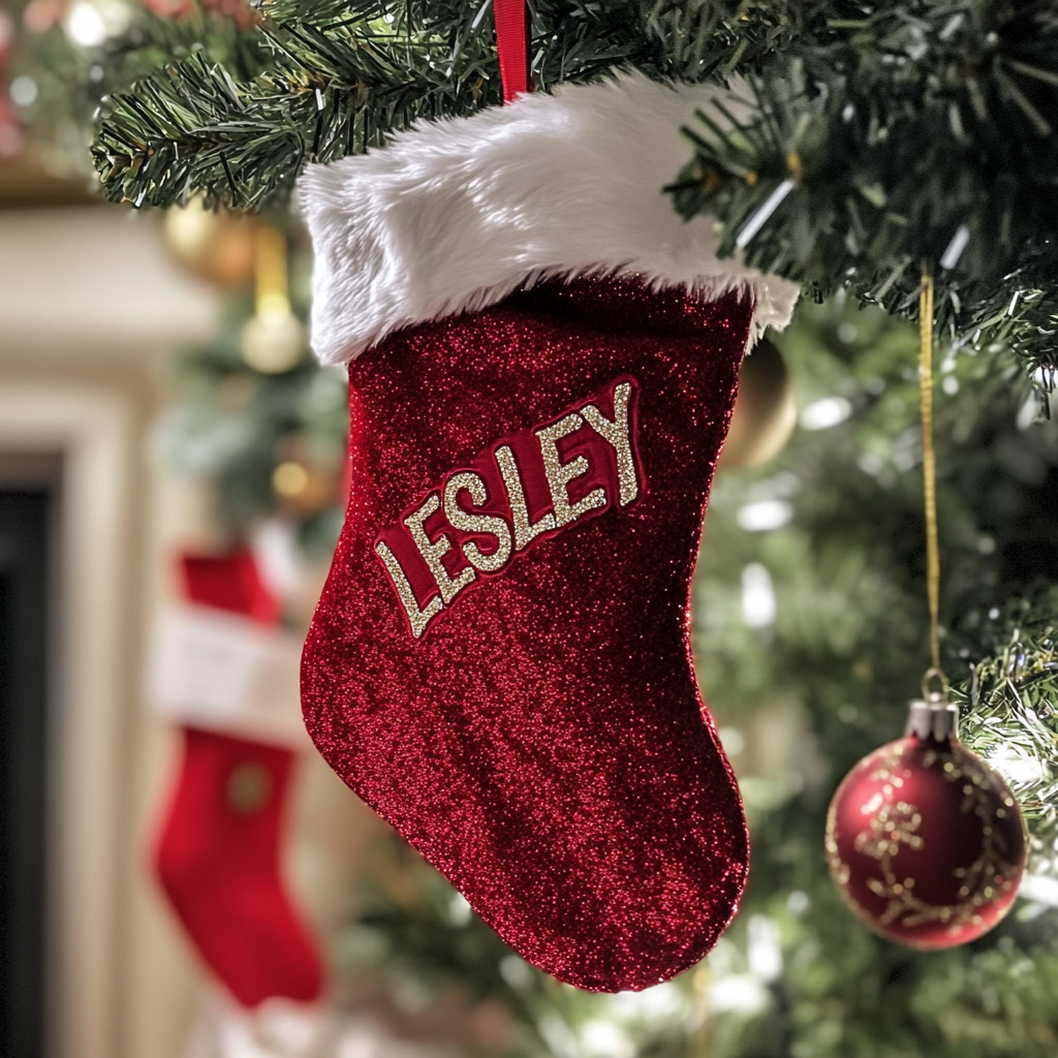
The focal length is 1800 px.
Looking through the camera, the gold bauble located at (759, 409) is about 84.2 centimetres away.
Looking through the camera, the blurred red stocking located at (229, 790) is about 151.7 centimetres away.
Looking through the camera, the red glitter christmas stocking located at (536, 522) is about 69.8 centimetres away.
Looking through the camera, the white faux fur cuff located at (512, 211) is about 64.9 centimetres away.
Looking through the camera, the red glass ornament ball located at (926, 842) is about 65.9 centimetres away.
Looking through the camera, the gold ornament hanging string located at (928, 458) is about 69.3 centimetres away.
